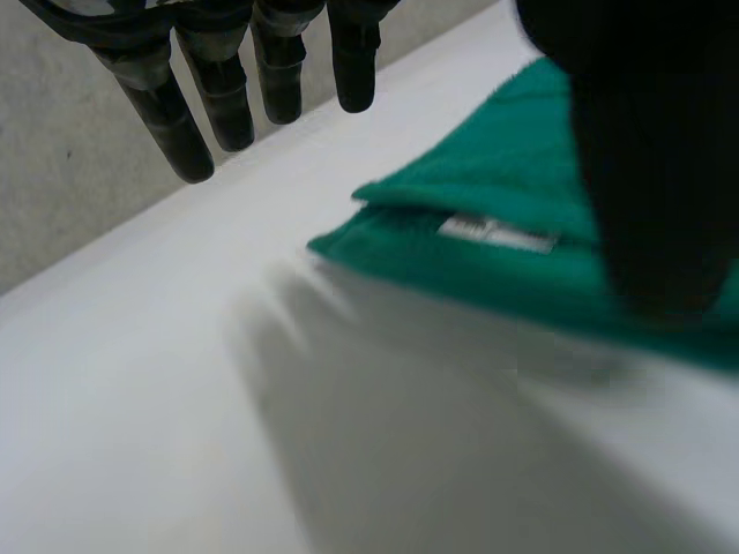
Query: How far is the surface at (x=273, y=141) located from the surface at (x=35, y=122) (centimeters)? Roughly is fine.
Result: Somewhere around 27 cm.
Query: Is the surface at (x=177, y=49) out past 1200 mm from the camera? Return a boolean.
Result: False
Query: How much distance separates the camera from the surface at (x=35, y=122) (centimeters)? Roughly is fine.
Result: Roughly 52 cm from the viewpoint.
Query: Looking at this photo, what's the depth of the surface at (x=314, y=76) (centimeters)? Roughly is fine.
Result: Maybe 64 cm.
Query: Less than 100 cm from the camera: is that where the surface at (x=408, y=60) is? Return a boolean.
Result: True
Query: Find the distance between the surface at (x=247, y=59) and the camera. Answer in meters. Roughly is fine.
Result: 0.60 m, roughly.
